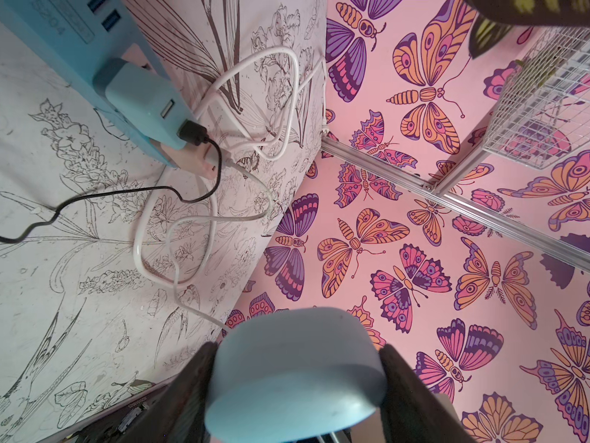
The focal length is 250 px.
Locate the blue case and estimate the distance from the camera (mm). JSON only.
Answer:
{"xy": [297, 368], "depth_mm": 71}

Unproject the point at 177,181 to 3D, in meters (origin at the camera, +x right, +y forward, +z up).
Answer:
(-0.139, 0.296, 0.044)

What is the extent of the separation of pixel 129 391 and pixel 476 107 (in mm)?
816

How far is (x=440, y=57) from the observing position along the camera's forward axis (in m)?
0.47

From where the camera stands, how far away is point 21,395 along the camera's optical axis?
233 millimetres

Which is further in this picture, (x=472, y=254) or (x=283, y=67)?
(x=472, y=254)

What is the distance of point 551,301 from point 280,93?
2.865 feet

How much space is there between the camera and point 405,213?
79.0cm

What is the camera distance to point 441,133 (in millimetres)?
619

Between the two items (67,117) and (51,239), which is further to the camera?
(51,239)

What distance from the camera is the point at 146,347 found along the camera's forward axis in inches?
15.23

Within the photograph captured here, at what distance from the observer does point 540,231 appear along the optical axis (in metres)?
0.73

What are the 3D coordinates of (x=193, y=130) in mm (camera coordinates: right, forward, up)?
(-67, 166, 57)

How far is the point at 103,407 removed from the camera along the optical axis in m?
0.35

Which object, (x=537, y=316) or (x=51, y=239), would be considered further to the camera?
(x=537, y=316)

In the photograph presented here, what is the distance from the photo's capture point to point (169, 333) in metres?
0.43

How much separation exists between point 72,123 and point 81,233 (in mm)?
89

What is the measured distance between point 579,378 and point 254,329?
0.96 metres
